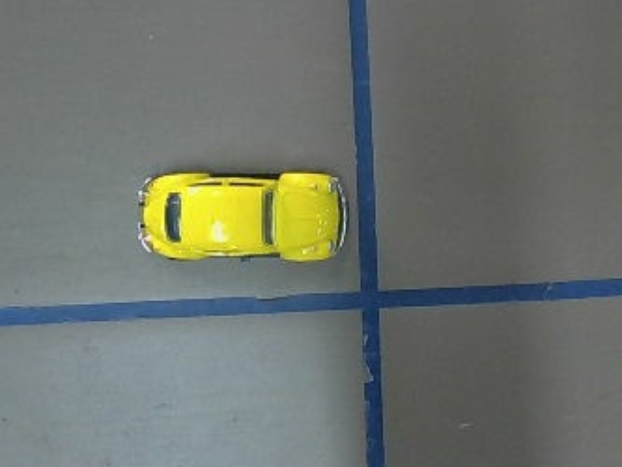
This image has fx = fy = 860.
What's the depth to the spot at 324,189?
47.2cm

The spot at 566,363 is less than 20cm from camera, true?
nope

How far is the spot at 127,301 away from the spot at 107,210?
5.4cm

